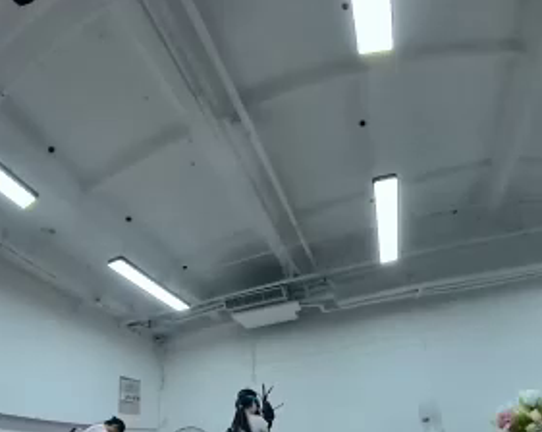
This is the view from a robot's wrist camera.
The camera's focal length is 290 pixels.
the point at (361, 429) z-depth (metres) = 2.71
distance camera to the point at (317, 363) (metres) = 3.52
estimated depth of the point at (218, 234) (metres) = 3.52
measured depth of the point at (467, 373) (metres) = 2.68
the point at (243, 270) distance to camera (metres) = 4.04
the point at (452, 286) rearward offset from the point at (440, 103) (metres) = 0.61
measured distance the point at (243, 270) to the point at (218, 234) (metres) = 0.78
